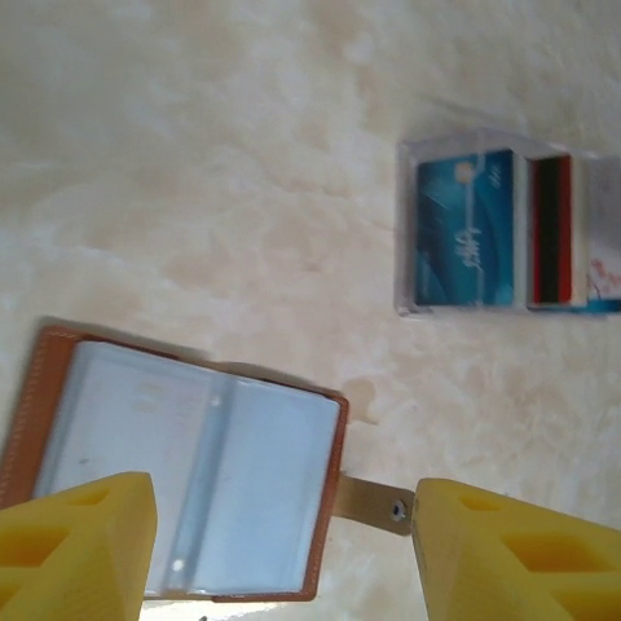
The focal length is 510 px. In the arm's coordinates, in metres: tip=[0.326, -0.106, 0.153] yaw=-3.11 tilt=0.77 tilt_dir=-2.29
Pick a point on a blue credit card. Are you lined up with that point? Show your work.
Blue credit card: at (463, 264)
Where the gripper would land if lowered straight down: (99, 420)
Error right in the image ≈ 0.185 m
Error up in the image ≈ 0.078 m
Image right, in the arm's axes = (cos(yaw), sin(yaw)) = (cos(-3.11), sin(-3.11)) = (-1.000, -0.032)
Image up, in the arm's axes = (-sin(yaw), cos(yaw)) = (0.032, -1.000)
Move = error right × image right + error up × image up = 0.185 × (-1.000, -0.032) + 0.078 × (0.032, -1.000) = (-0.183, -0.084) m
Target = tip + move = (0.326, -0.106) + (-0.183, -0.084) = (0.143, -0.190) m
Distance to move = √((-0.183)² + (-0.084)²) = 0.201 m
Lined up (within 0.02 m)? 0.201 ≥ 0.02, so no
